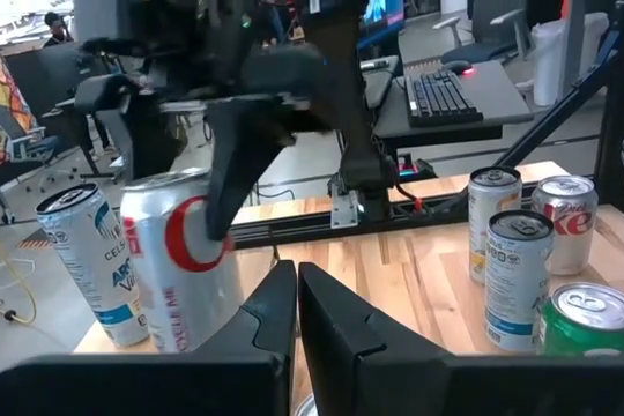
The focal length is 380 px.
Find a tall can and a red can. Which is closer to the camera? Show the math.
Tall can: at (78, 220), depth ≈ 30.6 cm
Red can: at (565, 197), depth ≈ 44.7 cm
Depths: 30.6 < 44.7
Closer: tall can
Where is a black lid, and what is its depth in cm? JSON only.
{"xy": [519, 224], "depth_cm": 36.5}
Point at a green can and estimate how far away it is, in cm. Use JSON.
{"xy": [584, 325], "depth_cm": 29.5}
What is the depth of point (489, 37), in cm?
305.2
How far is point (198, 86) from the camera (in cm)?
22.7
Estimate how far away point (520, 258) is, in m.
0.355
